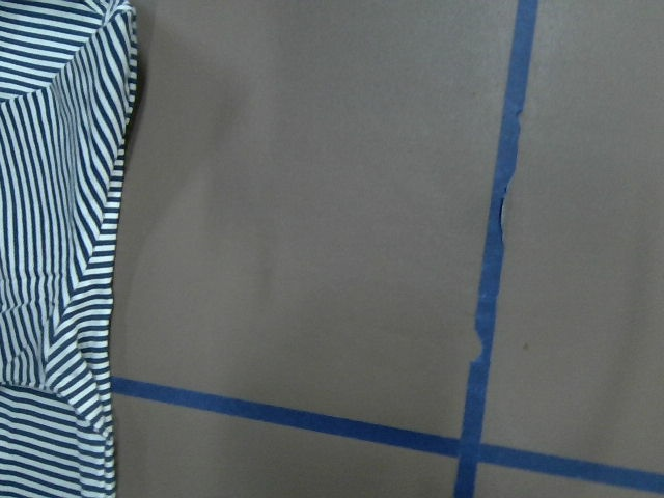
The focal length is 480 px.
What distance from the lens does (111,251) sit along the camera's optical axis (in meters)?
0.276

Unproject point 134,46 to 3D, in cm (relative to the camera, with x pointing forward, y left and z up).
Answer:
(26.5, 11.0, 11.1)

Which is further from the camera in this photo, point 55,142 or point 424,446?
point 55,142

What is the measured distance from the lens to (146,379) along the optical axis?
0.273 m

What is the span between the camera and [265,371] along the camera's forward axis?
0.864 feet

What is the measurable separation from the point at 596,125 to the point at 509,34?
65mm

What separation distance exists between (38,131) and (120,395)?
0.164 meters

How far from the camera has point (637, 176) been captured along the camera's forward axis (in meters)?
0.240

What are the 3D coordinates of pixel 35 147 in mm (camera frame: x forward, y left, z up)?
(287, 179, 60)

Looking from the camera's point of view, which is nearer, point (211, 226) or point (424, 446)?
point (424, 446)

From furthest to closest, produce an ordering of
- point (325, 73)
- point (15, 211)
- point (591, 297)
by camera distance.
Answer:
1. point (15, 211)
2. point (325, 73)
3. point (591, 297)

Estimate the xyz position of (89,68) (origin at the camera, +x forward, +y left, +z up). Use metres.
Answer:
(0.258, 0.131, 0.096)

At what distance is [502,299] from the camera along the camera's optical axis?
24.7 cm

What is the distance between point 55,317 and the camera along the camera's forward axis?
26.5 cm

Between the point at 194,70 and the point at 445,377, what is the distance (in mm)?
221

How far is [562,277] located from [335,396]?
0.133 m

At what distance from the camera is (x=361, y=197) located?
26.0 centimetres

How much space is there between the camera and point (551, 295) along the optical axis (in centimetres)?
24.4

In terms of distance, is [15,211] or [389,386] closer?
[389,386]

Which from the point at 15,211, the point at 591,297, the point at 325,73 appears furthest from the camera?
the point at 15,211

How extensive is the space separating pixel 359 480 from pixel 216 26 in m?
0.265

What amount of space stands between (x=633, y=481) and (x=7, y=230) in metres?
0.370

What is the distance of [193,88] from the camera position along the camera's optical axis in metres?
0.277
